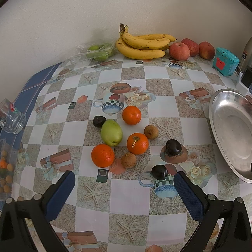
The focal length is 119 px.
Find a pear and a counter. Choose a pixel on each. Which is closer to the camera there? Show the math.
Pear: at (111, 132), depth ≈ 20.3 cm
Counter: at (160, 77), depth ≈ 28.6 cm
Comparison: 20.3 < 28.6
Closer to the camera: pear
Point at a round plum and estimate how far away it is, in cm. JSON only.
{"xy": [159, 172], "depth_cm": 17.1}
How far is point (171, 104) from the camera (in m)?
0.248
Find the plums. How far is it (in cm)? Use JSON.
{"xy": [173, 147], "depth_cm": 18.8}
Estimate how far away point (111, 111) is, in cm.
26.6
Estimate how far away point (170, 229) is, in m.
0.145
